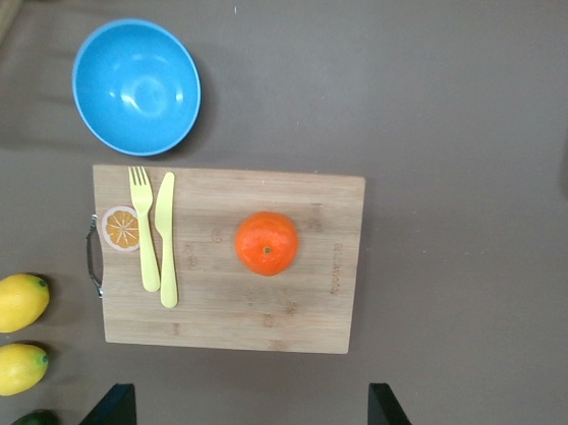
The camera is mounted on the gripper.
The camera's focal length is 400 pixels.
A cursor meant for the bumpy round orange @ <267, 241> was placed on the yellow knife @ <165, 197> by mistake. Which direction, as seen in this photo, corrects it: right or left? right
If a spotlight sweeping sideways lit the bumpy round orange @ <267, 241> first and then the yellow knife @ <165, 197>, which way was it moving, right or left? left
